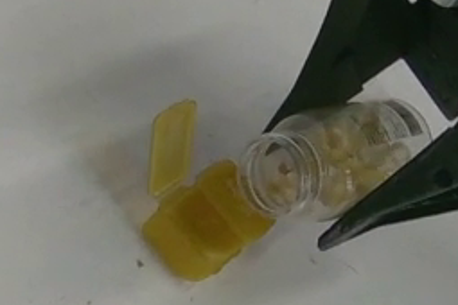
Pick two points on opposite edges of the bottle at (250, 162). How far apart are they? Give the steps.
Real span ≈ 11.5 cm
Endpoints: (159, 205), (385, 100)
Span in the image = √((385 - 159)² + (205 - 100)²) = 249 px
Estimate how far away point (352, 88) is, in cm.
32.3
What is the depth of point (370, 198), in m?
0.30
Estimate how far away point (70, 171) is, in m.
0.32
